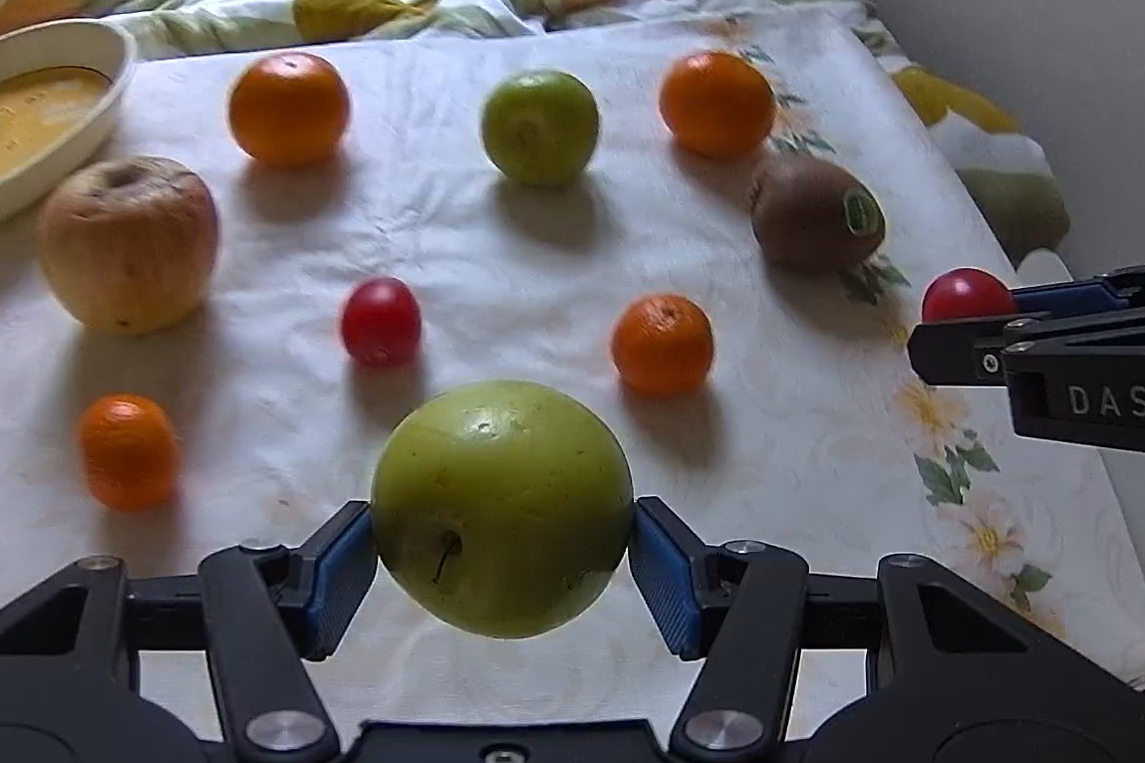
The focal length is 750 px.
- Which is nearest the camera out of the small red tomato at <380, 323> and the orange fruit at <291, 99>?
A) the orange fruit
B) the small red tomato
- B
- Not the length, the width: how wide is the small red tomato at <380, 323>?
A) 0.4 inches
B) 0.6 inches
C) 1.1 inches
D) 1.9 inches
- C
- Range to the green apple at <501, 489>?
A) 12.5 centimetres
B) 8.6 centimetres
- A
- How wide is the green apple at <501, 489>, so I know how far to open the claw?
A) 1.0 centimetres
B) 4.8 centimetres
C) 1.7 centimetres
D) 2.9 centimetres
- B
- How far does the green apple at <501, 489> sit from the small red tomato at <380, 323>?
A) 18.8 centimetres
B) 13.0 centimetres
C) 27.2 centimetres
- B
